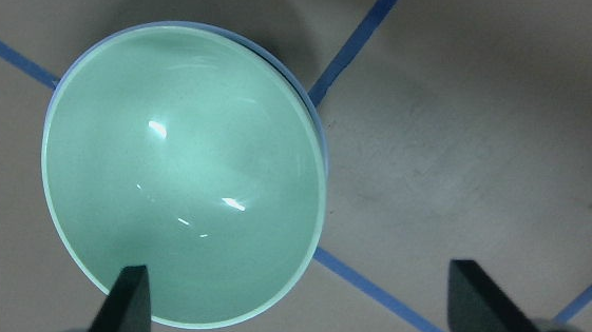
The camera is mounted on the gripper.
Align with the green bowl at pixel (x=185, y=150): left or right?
Left

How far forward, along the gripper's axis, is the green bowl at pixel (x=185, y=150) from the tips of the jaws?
157 mm

